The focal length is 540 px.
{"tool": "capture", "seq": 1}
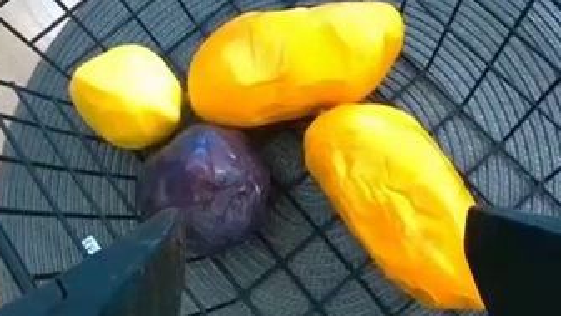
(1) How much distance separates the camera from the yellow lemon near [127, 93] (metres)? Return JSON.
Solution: {"answer_m": 0.279}
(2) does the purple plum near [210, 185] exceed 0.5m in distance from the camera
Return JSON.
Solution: {"answer": false}
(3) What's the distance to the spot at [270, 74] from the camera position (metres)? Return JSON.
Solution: {"answer_m": 0.262}
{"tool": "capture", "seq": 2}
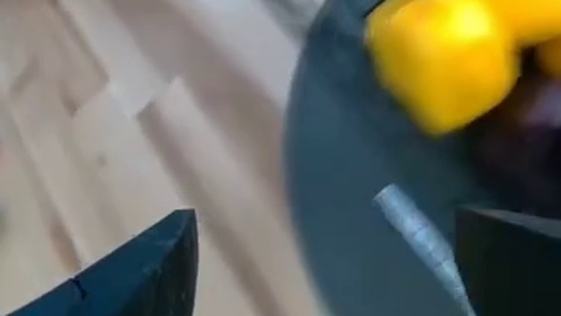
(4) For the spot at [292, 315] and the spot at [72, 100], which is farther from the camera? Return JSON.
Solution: {"answer": "spot at [72, 100]"}
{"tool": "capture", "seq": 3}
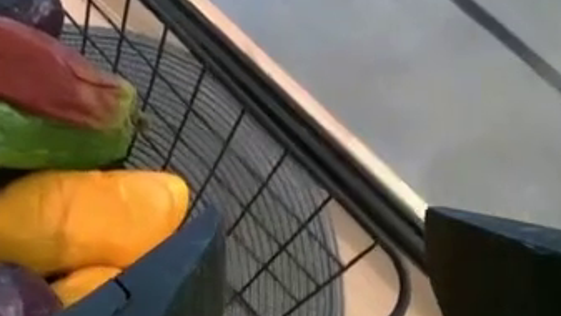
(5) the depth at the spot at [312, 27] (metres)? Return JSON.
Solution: {"answer_m": 1.663}
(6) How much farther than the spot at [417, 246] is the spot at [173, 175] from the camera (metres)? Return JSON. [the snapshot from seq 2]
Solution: {"answer_m": 0.070}
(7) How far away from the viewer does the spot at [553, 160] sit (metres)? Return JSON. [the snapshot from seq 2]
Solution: {"answer_m": 0.224}
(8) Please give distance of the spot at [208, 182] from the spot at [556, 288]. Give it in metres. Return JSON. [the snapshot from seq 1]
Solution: {"answer_m": 0.187}
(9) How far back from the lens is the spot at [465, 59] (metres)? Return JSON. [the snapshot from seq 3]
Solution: {"answer_m": 1.753}
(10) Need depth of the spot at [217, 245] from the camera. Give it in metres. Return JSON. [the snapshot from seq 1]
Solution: {"answer_m": 0.253}
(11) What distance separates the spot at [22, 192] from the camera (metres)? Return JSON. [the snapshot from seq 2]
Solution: {"answer_m": 0.411}
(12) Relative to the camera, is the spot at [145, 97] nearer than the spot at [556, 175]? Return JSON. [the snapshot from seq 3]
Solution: {"answer": true}
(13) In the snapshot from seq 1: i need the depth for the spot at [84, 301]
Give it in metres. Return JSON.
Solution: {"answer_m": 0.066}
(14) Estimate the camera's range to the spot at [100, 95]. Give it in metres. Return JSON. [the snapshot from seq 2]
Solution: {"answer_m": 0.406}
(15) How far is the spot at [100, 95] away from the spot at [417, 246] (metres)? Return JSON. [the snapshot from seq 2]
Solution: {"answer_m": 0.256}
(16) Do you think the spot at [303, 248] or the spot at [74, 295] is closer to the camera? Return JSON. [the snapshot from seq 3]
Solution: {"answer": "spot at [74, 295]"}
